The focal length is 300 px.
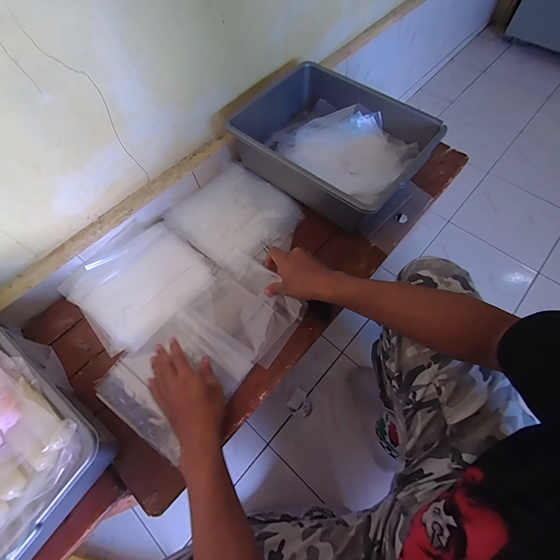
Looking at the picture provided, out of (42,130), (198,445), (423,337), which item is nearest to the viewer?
(198,445)

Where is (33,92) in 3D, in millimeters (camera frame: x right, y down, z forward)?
(-365, -277, 444)

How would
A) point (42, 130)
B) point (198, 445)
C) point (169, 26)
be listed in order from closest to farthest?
1. point (198, 445)
2. point (42, 130)
3. point (169, 26)

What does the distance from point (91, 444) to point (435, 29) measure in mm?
1666

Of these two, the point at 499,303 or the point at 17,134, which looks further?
the point at 499,303

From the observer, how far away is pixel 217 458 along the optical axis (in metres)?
0.38

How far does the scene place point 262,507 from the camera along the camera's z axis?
0.69 meters

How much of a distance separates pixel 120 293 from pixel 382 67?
1176 mm

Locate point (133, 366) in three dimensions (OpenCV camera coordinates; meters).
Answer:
(-0.266, 0.156, 0.545)

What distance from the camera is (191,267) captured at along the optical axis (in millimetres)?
621

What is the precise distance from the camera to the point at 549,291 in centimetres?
92.5

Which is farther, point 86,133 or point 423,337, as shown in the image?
point 86,133

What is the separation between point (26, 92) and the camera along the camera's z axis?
1.439 feet

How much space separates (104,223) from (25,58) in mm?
284

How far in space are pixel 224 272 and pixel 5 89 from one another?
417 mm

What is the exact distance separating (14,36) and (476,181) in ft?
4.24

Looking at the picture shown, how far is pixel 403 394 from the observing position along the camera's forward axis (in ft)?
1.67

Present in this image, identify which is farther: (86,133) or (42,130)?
(86,133)

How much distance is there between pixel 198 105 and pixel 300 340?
54.9 centimetres

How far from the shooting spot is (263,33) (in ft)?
2.17

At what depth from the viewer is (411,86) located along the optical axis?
1.29 meters

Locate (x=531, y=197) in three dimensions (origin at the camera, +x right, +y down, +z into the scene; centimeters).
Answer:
(85.6, -28.2, 102.1)

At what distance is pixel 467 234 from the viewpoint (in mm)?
1007
